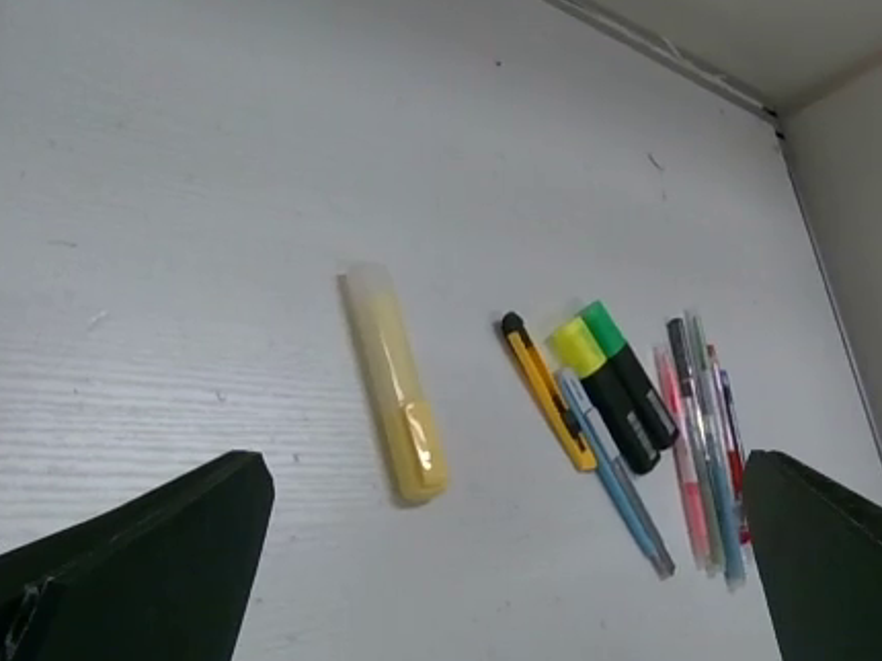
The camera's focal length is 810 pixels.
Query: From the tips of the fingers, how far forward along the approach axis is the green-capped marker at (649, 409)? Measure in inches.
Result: Along the tool axis, the green-capped marker at (649, 409) sits beyond the tool tip by 8.9 inches.
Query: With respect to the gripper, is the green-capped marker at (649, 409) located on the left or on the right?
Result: To center on the green-capped marker at (649, 409), the arm must translate right.
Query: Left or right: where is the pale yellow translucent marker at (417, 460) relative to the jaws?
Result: The side of the gripper that the pale yellow translucent marker at (417, 460) is on is the left.
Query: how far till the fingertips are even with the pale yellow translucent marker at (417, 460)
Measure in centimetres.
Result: The fingertips would draw even with the pale yellow translucent marker at (417, 460) after a forward move of 12.3 centimetres.
